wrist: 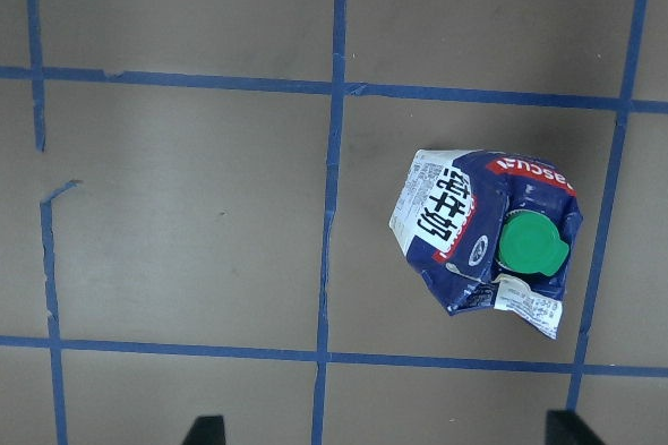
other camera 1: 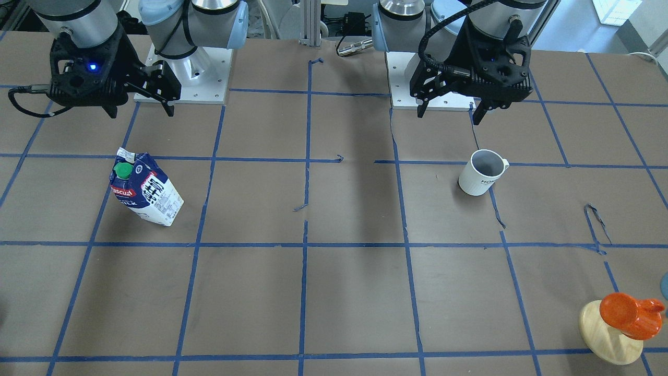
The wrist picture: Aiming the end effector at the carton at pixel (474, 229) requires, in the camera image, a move up.
